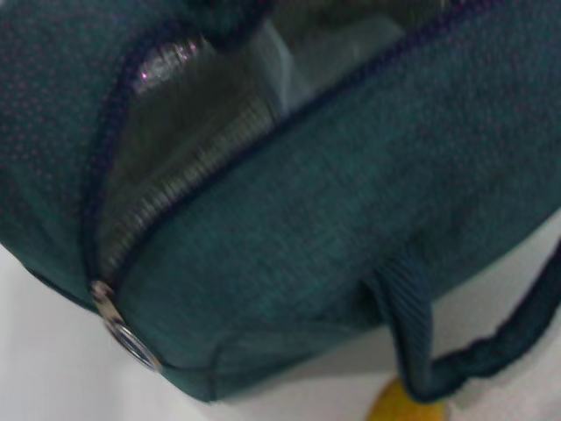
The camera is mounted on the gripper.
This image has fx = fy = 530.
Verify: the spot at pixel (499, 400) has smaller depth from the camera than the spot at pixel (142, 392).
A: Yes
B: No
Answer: A
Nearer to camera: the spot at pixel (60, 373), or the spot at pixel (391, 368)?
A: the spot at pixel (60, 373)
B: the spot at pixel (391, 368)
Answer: B
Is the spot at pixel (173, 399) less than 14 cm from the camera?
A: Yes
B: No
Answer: B
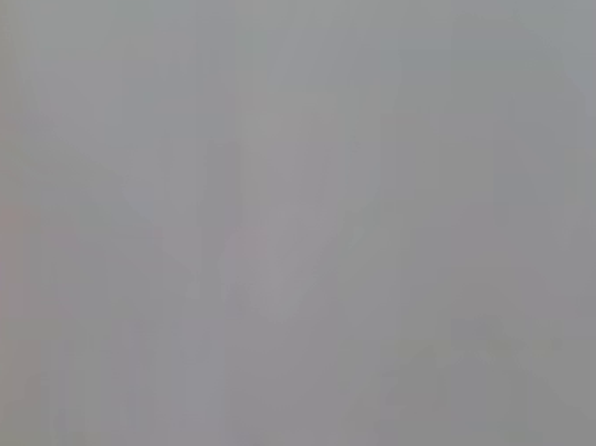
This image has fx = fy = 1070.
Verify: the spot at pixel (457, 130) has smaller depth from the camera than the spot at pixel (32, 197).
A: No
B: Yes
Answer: B
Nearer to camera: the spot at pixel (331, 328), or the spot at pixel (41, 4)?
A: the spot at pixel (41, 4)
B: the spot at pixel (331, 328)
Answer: B
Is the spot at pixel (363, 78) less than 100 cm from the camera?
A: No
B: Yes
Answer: B
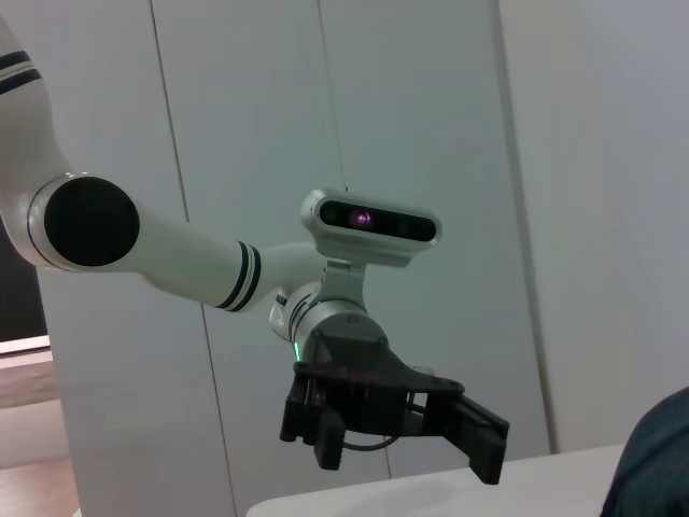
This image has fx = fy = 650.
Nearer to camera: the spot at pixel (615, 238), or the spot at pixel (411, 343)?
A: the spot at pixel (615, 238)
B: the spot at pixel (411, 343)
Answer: A
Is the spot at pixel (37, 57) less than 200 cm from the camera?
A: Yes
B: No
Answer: A
